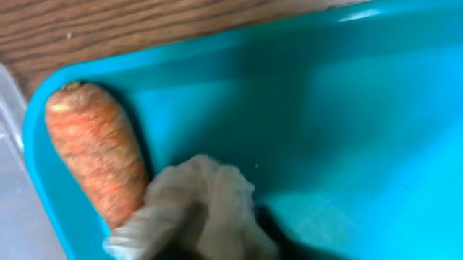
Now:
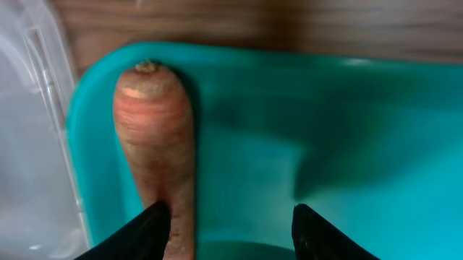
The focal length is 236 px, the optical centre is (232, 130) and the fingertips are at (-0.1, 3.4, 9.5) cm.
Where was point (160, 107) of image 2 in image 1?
[90, 115]
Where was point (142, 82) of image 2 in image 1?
[67, 97]
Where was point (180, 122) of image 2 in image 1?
[113, 125]
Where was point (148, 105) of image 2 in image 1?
[77, 115]
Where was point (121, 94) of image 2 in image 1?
[51, 112]
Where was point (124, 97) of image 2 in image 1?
[53, 115]
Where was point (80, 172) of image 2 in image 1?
[44, 198]
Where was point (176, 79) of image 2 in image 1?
[102, 90]
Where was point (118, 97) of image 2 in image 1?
[49, 116]
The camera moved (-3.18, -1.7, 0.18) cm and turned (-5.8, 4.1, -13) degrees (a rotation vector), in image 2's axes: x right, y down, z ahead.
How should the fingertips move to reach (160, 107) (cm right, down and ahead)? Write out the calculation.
Same point in image 1: (90, 115)
Lens distortion: small
With the camera's turn undone = (90, 115) rotated by (5.8, -4.1, 13) degrees = (73, 54)
Parallax in x = 73 - 160 = -87 px
Pixels from centre = 73 - 232 = -159 px
Depth = (focal length * move right - pixels from centre * move ahead) / parallax = (236 * (-3.18) - (-159) * 0.18) / (-87) = (-750.48 - (-28.62)) / (-87) = -721.86 / (-87) = 8.3 cm
Right of the camera = (x - centre x) * depth / focal length = (160 - 232) * 8.3 / 236 = -2.5 cm
Down from the camera = (y - centre y) * depth / focal length = (107 - 130) * 8.3 / 236 = -0.8 cm
Offset = (right, down, depth) - fingertips = (-2.5, -0.8, 8.3) - (-0.1, 3.4, 9.5) = (-2.4, -4.2, -1.2) cm
If I closed now, would that point be between the fingertips? no
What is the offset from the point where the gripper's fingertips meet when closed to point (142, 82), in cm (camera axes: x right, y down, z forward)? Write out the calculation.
Same point in image 1: (67, 97)
Lens distortion: small
With the camera's turn undone = (67, 97) rotated by (5.8, -4.1, 13) degrees = (51, 28)
Parallax in x = 51 - 142 = -91 px
Pixels from centre = 51 - 232 = -181 px
Depth = (focal length * move right - pixels from centre * move ahead) / parallax = (236 * (-3.18) - (-181) * 0.18) / (-91) = (-750.48 - (-32.58)) / (-91) = -717.9 / (-91) = 7.9 cm
Right of the camera = (x - centre x) * depth / focal length = (142 - 232) * 7.9 / 236 = -3.0 cm
Down from the camera = (y - centre y) * depth / focal length = (82 - 130) * 7.9 / 236 = -1.6 cm
Offset = (right, down, depth) - fingertips = (-3.0, -1.6, 7.9) - (-0.1, 3.4, 9.5) = (-2.9, -5.0, -1.6) cm
If I closed now, would that point be between the fingertips? no
